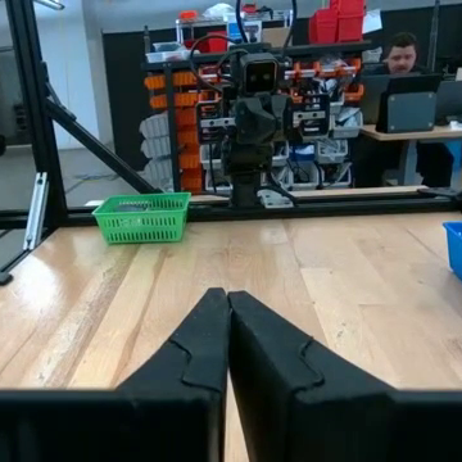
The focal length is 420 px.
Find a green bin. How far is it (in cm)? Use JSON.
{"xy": [145, 217], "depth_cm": 66.8}
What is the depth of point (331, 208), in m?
0.739
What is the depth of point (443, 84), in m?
2.023
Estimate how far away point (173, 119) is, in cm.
239.0
